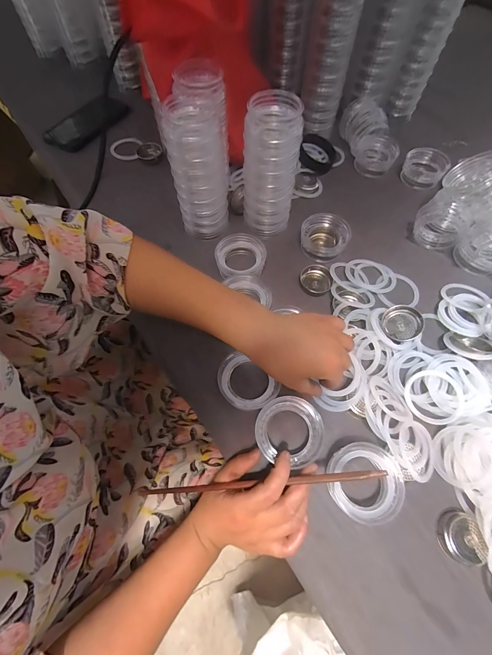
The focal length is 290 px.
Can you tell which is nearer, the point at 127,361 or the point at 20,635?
the point at 20,635

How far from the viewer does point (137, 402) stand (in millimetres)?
534

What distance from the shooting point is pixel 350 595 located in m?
0.26

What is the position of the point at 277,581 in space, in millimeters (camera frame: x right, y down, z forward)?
(86, 704, 806)

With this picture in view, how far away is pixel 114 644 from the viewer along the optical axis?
0.23m

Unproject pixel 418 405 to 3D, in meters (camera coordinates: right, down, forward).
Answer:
(0.196, 0.088, 0.331)

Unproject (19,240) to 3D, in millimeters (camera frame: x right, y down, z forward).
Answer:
(-171, -66, 220)

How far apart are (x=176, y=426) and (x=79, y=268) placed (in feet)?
1.21

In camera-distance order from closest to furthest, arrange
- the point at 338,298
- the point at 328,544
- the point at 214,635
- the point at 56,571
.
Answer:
the point at 56,571 < the point at 328,544 < the point at 338,298 < the point at 214,635

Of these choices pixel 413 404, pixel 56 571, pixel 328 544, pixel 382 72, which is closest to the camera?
pixel 56 571

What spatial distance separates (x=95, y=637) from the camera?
234mm

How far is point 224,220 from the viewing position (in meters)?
0.43

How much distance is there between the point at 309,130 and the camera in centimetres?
53.7

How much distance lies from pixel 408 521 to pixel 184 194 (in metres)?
0.45

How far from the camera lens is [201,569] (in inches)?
11.21

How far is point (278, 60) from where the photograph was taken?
0.54 metres

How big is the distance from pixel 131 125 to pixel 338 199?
0.42 m

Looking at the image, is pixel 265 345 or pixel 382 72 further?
pixel 382 72

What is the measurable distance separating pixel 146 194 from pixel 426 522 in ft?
2.00

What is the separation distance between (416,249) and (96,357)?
0.54 metres

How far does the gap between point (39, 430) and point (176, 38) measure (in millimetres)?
418

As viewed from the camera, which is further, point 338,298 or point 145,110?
point 145,110

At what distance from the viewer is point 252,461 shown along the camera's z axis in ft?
0.95
